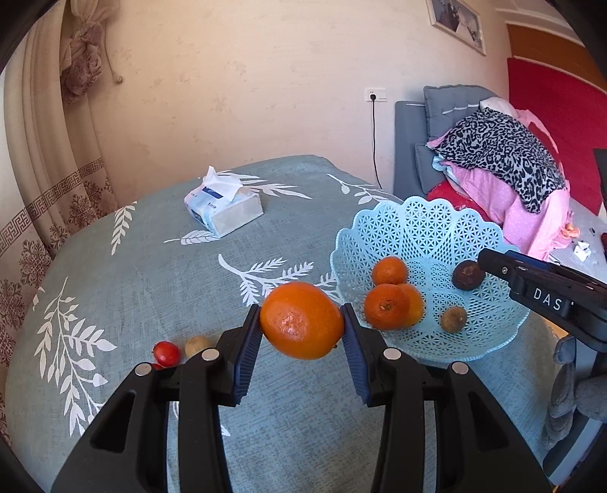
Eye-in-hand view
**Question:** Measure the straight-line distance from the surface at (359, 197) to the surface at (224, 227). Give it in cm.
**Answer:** 23.8 centimetres.

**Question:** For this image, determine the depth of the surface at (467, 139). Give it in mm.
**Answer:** 1049 millimetres.

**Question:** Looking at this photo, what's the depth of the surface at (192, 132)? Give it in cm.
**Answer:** 90.2 centimetres.

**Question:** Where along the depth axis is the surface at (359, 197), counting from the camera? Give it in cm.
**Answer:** 40.5 centimetres.

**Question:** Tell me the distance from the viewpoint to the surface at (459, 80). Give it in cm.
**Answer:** 128.2 centimetres.

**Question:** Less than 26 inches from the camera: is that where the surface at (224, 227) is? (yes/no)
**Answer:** Yes.

